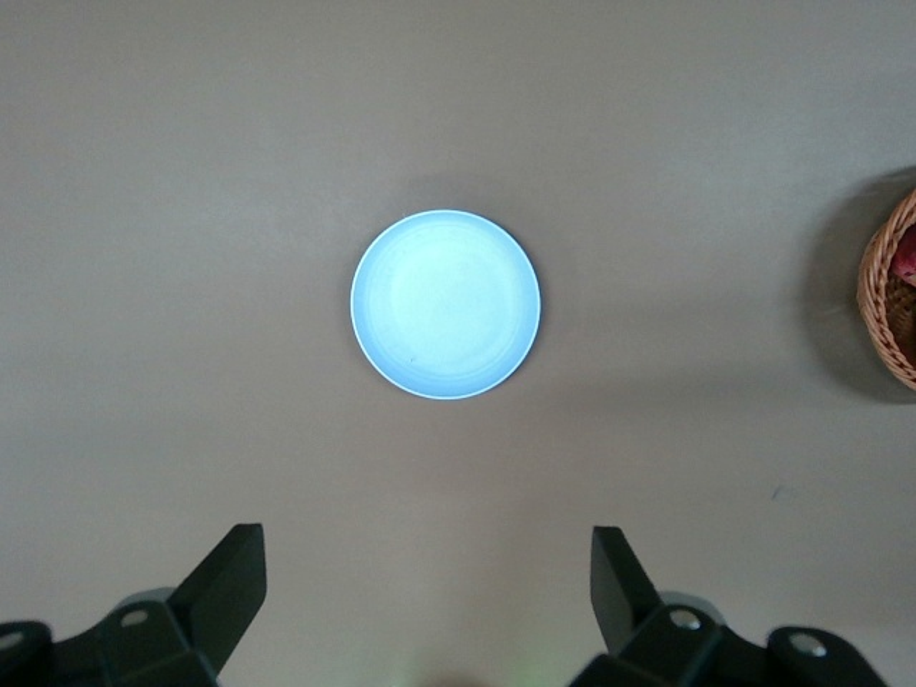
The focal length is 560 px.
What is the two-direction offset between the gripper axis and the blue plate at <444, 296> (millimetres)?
10 mm left and 80 mm up.
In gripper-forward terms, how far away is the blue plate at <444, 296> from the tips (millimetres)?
441 mm.
